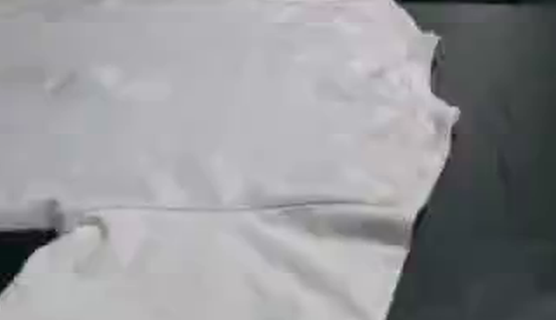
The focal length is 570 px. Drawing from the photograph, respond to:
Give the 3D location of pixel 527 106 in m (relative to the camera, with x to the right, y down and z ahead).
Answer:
(0.207, -0.044, 0.455)

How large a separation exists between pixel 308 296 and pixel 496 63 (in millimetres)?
359

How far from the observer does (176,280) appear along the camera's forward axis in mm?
295

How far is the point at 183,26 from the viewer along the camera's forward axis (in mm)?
619

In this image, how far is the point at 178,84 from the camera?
1.650 ft

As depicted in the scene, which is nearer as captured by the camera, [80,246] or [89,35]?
[80,246]

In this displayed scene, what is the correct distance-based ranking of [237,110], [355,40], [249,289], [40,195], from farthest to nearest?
[355,40] → [237,110] → [40,195] → [249,289]

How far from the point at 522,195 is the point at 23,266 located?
29.6cm

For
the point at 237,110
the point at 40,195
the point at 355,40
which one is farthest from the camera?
the point at 355,40

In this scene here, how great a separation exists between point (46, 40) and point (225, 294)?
1.372 feet

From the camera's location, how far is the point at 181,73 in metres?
0.520

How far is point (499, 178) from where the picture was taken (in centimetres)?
37.1

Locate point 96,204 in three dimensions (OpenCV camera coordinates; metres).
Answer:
(-0.109, 0.028, 0.356)

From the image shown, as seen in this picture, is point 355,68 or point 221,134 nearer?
point 221,134

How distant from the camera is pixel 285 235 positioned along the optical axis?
1.042 ft

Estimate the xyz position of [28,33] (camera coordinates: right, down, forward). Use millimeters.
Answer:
(-252, -126, 619)

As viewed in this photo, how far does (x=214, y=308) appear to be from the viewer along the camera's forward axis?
0.276 m

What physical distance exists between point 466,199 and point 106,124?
272 mm

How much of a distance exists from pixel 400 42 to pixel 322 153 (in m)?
0.218

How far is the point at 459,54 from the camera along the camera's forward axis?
554 mm

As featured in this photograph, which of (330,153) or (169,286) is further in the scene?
(330,153)

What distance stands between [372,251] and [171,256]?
0.110m

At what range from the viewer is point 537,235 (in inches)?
12.48
